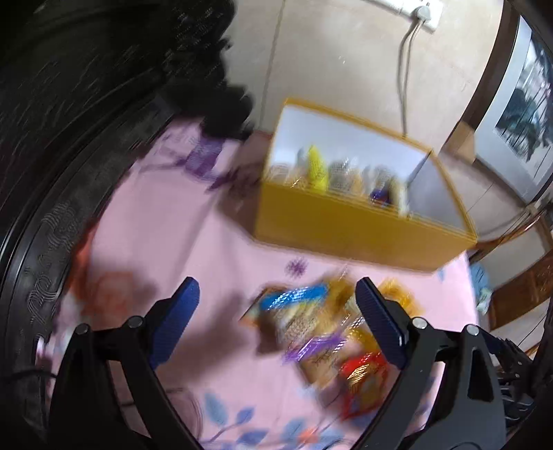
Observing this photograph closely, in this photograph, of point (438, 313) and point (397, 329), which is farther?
point (438, 313)

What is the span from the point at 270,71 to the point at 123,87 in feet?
0.940

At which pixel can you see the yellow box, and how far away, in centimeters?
(349,224), 22.1 centimeters

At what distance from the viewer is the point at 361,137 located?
361mm

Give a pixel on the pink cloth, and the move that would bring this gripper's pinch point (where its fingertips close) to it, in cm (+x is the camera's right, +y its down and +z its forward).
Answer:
[166, 224], offset (-15.6, -2.9, 14.4)

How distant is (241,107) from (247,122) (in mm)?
54

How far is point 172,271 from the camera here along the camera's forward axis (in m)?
0.239

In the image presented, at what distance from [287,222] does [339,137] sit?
0.235m

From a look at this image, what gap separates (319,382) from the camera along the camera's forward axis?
0.572ft

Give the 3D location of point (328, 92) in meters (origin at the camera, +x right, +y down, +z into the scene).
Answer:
(0.110, -0.272, 0.383)

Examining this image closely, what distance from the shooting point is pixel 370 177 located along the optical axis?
388 mm

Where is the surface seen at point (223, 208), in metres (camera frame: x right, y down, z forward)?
(-0.078, -0.018, 0.307)

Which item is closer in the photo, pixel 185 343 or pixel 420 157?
pixel 185 343

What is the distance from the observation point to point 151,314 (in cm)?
7.6

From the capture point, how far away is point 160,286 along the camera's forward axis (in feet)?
0.735

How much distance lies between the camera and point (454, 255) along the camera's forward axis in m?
0.243

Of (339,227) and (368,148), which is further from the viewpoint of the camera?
(368,148)

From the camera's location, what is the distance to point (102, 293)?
181 millimetres

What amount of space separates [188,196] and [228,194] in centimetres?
6.3
